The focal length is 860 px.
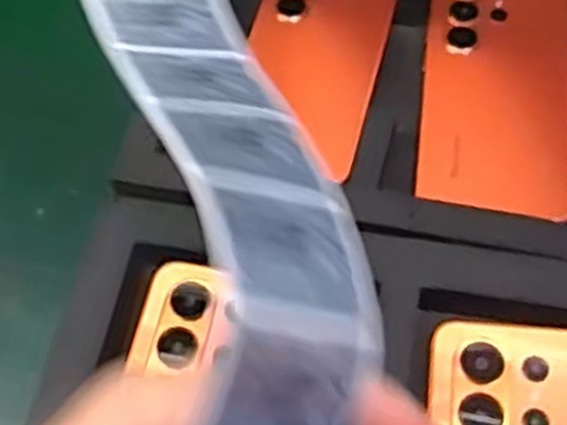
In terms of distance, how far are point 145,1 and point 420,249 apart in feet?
0.465

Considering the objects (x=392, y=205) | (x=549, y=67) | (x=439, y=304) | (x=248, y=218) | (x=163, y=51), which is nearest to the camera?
(x=248, y=218)

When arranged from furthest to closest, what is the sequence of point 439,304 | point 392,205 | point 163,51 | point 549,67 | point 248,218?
point 549,67, point 392,205, point 439,304, point 163,51, point 248,218

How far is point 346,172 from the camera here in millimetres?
436

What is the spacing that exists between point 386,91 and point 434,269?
165 mm

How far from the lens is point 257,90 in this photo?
254mm

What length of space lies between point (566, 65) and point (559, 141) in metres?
0.051

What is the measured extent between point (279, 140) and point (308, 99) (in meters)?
0.242

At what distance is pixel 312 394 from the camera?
7.50 inches

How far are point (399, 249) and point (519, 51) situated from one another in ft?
0.630

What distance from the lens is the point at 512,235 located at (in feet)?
1.297

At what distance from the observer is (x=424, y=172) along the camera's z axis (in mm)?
442

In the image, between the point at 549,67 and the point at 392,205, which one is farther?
the point at 549,67

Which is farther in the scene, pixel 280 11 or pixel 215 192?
pixel 280 11

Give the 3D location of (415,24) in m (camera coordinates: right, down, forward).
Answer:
(0.075, -0.107, 0.497)

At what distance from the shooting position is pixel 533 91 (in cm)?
46.3

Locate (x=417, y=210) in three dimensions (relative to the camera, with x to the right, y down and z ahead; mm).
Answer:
(65, -1, 418)

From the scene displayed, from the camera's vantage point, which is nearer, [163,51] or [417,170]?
[163,51]

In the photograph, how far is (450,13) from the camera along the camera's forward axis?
494 mm

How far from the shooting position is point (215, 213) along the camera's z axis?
187 millimetres

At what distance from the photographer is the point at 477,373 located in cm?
32.3

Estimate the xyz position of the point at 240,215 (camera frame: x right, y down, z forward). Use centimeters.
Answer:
(-1.0, 0.1, 19.2)

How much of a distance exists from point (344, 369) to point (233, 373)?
0.108 ft
